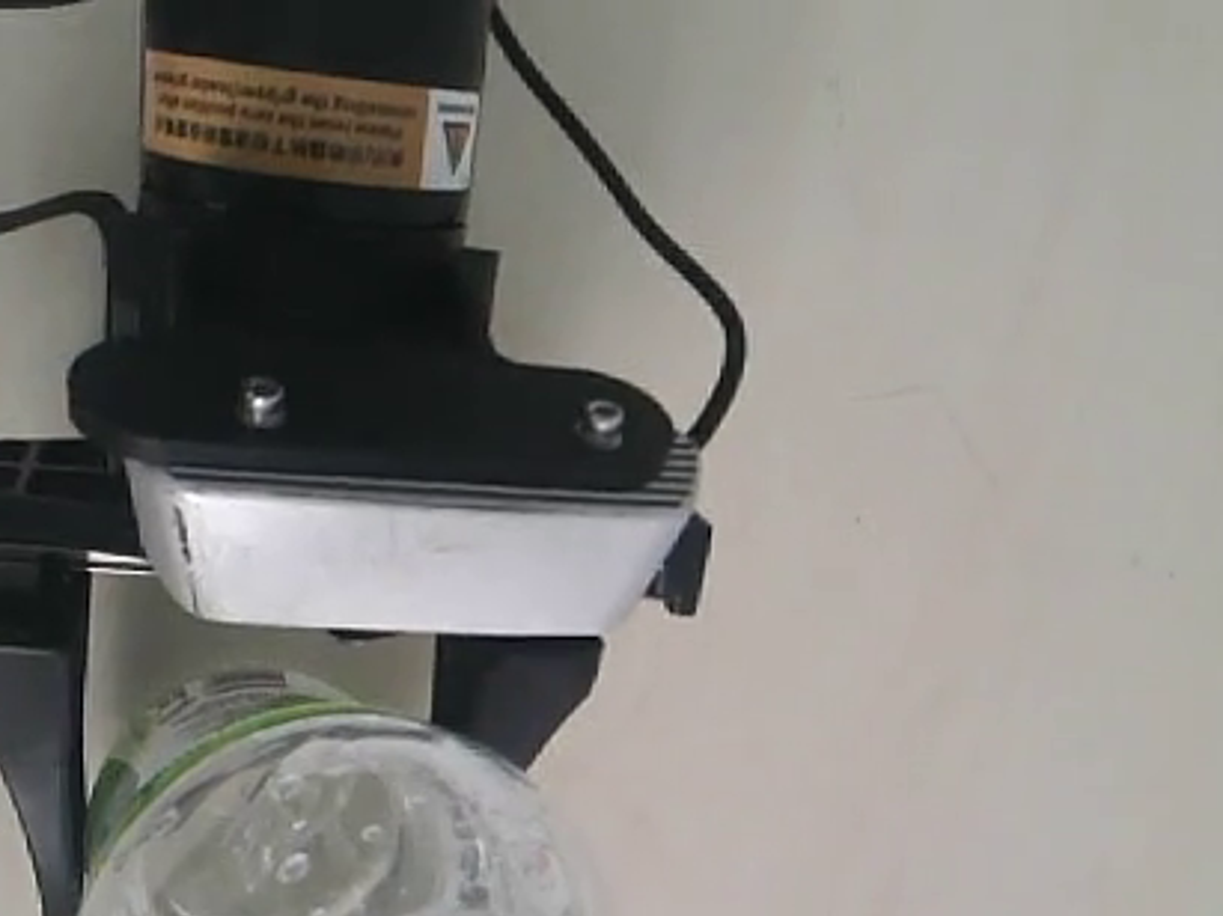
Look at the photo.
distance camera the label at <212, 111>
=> Approximately 0.234 m.
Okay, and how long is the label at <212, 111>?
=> Approximately 0.054 m.
